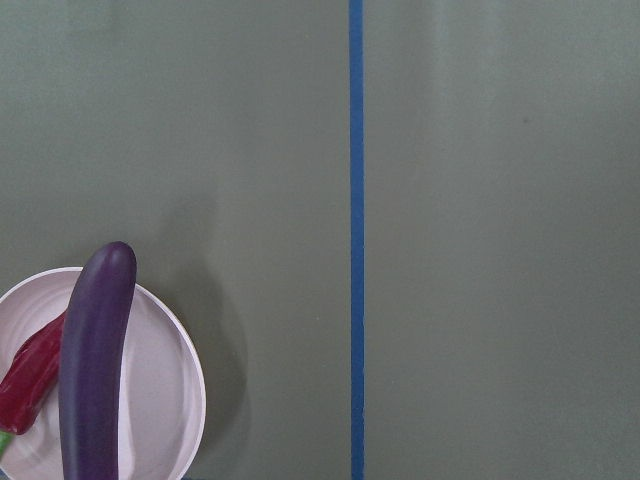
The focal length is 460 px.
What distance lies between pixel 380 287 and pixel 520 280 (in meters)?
0.101

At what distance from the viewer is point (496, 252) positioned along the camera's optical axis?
338 mm

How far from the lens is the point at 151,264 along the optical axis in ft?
1.231

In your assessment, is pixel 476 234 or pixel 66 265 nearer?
pixel 476 234

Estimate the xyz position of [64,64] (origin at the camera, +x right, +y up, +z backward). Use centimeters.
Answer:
(-20.8, 14.5, -37.7)

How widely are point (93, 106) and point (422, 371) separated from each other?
0.334 m

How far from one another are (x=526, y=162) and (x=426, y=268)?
10.3 cm

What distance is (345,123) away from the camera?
0.347 m

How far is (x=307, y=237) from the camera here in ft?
1.168

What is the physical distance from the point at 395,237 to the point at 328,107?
0.360ft

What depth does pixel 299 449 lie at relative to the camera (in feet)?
1.201

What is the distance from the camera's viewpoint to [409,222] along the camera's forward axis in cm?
34.5

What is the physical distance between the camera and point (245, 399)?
1.214 feet

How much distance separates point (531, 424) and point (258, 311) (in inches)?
8.66

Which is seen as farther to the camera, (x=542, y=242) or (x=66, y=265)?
(x=66, y=265)

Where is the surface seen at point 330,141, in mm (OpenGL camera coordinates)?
(8, 76, -350)

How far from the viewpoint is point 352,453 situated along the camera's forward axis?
36.0cm

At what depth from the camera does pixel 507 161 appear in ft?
1.092

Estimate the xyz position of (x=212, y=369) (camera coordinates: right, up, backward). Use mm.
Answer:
(-86, -102, -373)

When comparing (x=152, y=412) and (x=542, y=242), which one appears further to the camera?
(x=152, y=412)

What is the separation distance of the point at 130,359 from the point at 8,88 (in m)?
0.248
